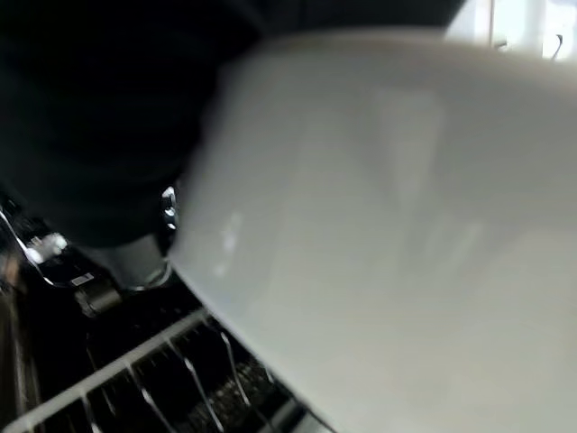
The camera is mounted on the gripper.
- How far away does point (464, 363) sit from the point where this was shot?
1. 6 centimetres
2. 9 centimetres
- 1
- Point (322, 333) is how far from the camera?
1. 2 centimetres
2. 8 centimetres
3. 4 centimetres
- 2
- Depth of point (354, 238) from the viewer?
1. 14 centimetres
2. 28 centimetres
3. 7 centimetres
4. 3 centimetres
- 3
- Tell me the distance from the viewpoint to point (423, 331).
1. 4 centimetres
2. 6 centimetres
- 2
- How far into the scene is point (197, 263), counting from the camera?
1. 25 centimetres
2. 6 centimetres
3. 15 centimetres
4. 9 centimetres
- 4
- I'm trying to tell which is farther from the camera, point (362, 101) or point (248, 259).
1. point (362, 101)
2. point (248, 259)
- 2
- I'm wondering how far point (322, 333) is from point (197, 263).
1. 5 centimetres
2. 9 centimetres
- 1
